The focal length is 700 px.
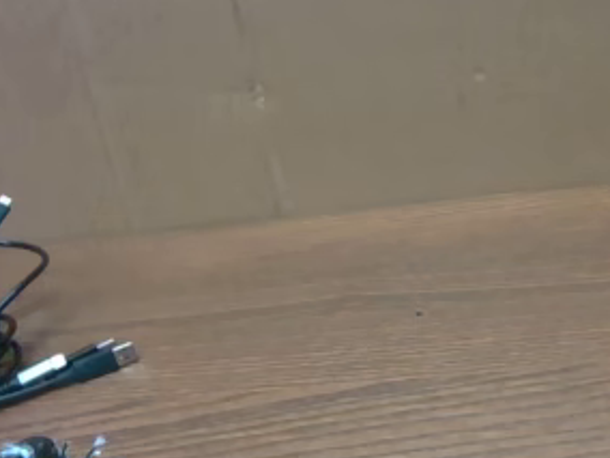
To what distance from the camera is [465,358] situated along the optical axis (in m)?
0.409

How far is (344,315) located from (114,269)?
240 millimetres

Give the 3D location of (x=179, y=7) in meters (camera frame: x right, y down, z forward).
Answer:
(-0.100, -0.183, 0.600)

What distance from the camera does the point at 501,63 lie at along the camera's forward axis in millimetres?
558

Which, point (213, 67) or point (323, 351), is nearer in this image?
point (323, 351)

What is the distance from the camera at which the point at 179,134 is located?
0.647m

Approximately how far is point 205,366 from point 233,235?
196 millimetres

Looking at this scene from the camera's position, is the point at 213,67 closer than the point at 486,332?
No

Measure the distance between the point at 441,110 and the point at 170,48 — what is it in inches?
9.25

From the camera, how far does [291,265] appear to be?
568 millimetres

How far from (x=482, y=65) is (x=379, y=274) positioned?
0.643 feet

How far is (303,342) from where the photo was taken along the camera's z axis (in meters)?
0.464

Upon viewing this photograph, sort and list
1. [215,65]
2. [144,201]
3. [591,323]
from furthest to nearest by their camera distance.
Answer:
[144,201] > [215,65] > [591,323]

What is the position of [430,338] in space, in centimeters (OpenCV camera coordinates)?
(8.0, 6.9, 43.6)

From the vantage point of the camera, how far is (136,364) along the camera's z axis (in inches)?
19.12

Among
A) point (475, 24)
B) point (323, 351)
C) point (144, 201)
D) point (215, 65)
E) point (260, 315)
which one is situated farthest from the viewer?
point (144, 201)

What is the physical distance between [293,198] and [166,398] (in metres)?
0.254

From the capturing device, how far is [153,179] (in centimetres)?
67.1

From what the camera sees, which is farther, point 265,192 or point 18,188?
point 18,188

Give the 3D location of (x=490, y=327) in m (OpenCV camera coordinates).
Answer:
(0.118, 0.063, 0.430)

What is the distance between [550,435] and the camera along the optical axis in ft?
1.106

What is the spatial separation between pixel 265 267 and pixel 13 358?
183 millimetres

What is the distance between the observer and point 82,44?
2.073 ft
